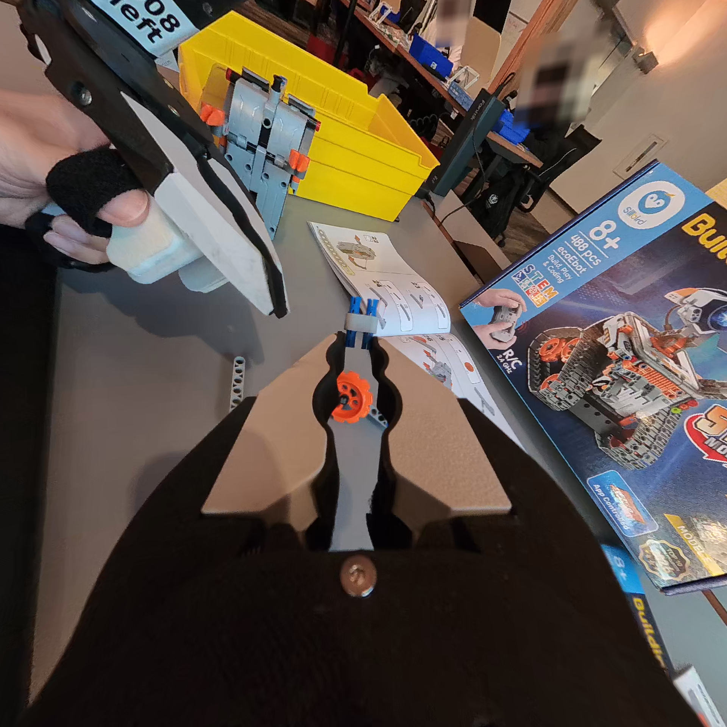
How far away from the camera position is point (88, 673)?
4.3 cm

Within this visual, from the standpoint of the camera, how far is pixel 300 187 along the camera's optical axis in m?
0.390

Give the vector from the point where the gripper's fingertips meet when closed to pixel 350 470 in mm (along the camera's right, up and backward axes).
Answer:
(-8, -90, -66)

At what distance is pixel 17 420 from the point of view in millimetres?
140

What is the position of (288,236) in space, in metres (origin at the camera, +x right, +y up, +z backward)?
(-0.084, 0.143, -0.344)

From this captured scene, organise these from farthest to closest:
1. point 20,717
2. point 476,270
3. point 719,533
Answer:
point 476,270 > point 719,533 > point 20,717

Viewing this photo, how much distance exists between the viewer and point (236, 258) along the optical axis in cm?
13.5

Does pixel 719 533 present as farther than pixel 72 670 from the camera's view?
Yes

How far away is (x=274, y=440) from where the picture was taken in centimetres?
8.0

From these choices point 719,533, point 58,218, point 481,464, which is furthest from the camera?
point 719,533

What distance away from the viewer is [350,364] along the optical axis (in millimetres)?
277

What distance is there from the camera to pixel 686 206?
0.897ft

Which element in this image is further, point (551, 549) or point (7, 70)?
point (7, 70)

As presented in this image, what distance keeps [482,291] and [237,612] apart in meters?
0.380

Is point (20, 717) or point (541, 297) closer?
point (20, 717)

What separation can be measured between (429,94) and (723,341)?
2740 millimetres

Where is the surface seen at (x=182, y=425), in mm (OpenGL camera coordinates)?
(-111, -38, -187)

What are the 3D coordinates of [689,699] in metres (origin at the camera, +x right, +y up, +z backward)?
(0.250, -0.258, -0.234)

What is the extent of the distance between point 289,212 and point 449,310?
0.238 metres

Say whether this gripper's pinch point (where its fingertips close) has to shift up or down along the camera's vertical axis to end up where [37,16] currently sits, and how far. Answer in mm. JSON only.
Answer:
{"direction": "up", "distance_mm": 117}

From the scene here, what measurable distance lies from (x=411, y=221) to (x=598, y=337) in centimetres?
34.9

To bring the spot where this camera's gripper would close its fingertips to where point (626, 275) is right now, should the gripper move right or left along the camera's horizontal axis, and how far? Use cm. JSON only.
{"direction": "right", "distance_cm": 25.2}

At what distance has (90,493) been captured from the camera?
0.494 ft

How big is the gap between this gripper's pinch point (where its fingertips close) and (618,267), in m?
0.296

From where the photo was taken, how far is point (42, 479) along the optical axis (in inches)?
5.63

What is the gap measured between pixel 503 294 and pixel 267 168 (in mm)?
275

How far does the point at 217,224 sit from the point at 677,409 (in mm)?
368
